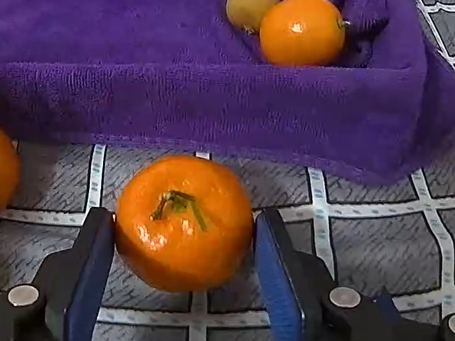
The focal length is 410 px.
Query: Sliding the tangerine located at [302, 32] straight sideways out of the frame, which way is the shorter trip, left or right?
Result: right
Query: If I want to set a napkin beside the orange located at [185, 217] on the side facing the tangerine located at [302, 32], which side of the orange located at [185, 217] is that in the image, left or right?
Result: right
